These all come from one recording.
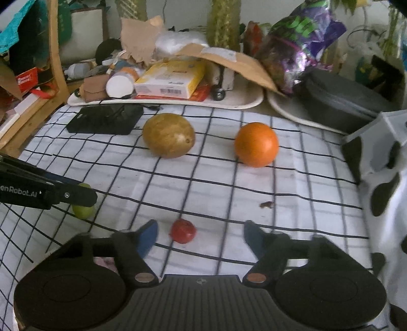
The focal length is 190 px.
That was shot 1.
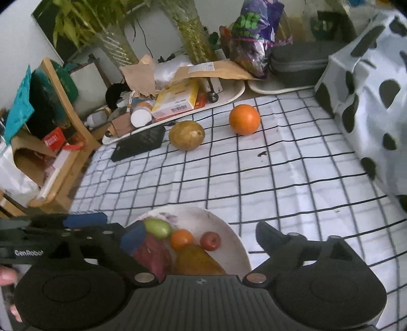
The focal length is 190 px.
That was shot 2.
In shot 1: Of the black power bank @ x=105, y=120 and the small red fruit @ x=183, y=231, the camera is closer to the small red fruit.
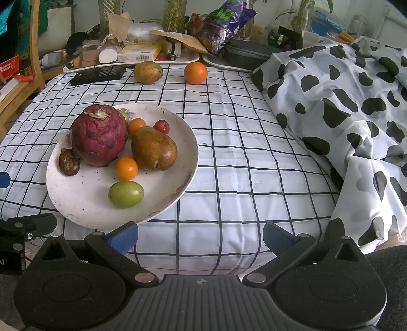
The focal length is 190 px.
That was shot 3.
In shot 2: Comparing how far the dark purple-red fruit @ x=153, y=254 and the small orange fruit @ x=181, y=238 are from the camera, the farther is the small orange fruit.
